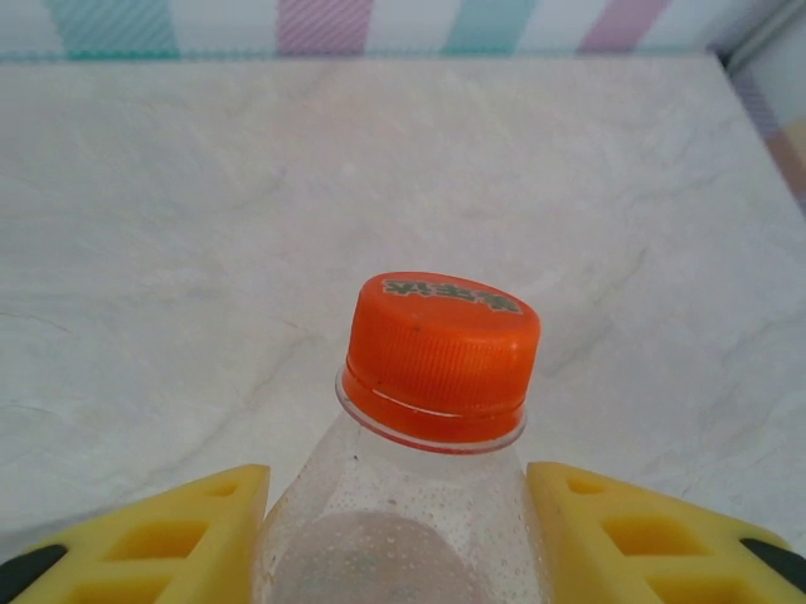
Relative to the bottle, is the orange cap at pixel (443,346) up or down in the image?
Up.
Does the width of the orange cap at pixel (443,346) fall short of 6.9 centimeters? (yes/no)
Yes.
